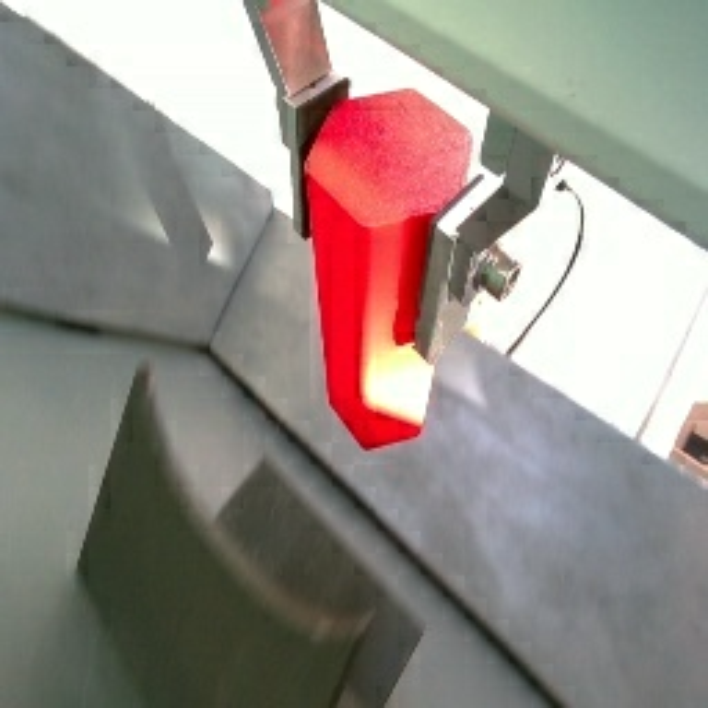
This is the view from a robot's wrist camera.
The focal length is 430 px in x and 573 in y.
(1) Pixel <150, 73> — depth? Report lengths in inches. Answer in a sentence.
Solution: The distance from the camera to pixel <150, 73> is 34.9 in.
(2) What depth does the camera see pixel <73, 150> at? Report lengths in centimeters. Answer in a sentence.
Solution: The range from the camera to pixel <73, 150> is 38.0 cm.
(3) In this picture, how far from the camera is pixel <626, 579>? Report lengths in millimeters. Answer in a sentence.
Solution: In this image, the depth of pixel <626, 579> is roughly 323 mm.
